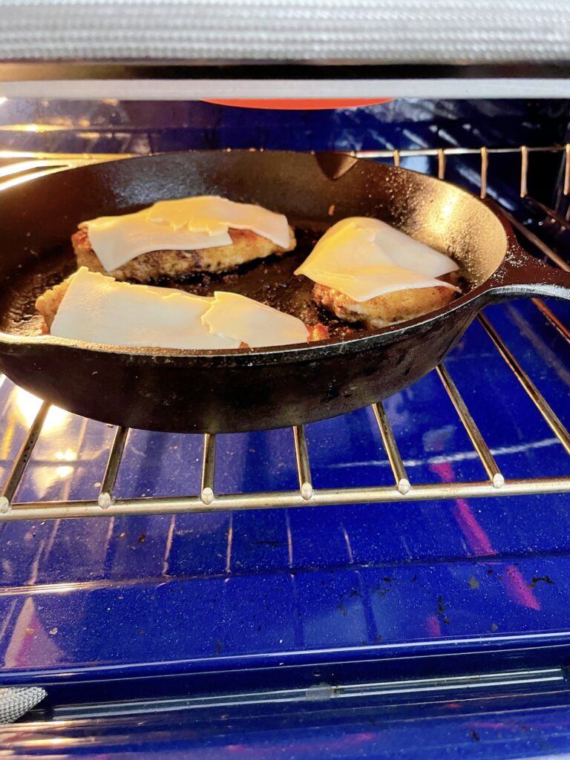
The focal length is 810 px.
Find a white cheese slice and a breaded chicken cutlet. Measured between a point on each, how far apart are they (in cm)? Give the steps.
White cheese slice: pixel (179, 227), depth ≈ 48.5 cm
Breaded chicken cutlet: pixel (61, 289), depth ≈ 42.4 cm
Gap in the image plane ≈ 7.0 cm
Depth gap = 48.5 − 42.4 = 6.1 cm
Straight-line distance = √(gap in the image plane² + depth gap²) = √(7.0² + 6.1²) = 9.3 cm
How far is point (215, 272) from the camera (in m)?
0.496
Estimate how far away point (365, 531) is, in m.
0.403
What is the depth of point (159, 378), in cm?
32.8
